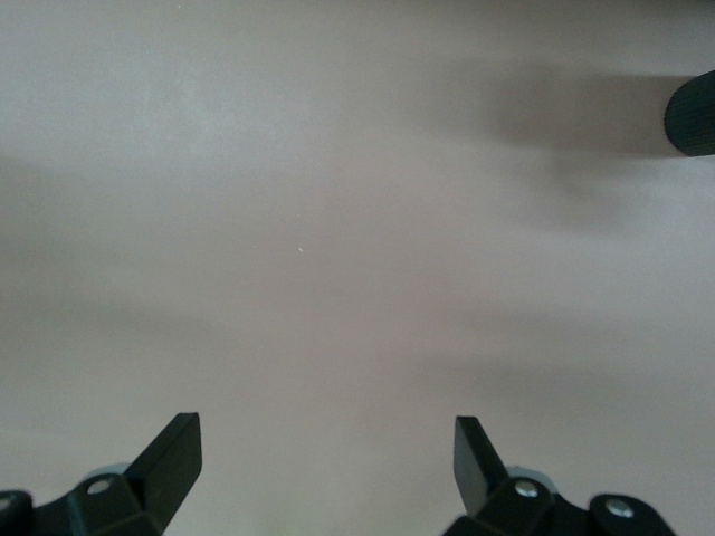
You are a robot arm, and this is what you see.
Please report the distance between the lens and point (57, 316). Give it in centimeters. about 60.8 centimeters
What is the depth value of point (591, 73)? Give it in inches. about 20.7 inches
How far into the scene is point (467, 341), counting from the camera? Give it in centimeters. about 58.8 centimeters
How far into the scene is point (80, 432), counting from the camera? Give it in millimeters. about 637 millimeters
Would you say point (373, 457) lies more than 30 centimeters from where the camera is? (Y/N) Y
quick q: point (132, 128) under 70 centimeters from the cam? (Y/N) Y
